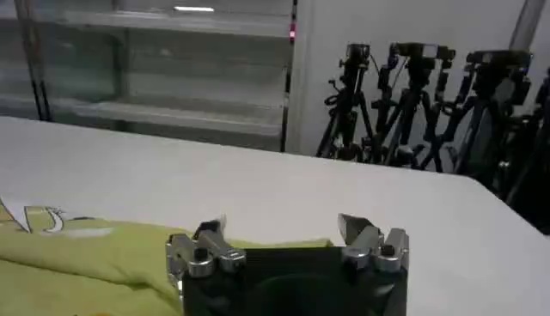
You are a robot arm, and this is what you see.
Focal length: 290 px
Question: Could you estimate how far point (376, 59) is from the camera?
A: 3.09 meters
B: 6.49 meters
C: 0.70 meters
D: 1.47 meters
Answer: D

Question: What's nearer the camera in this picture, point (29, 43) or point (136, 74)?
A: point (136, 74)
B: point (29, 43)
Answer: B

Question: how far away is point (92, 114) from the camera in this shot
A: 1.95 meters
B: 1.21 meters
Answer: B

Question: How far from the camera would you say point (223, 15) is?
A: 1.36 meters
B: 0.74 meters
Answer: A

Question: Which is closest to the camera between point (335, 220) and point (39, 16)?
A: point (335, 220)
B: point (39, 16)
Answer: A

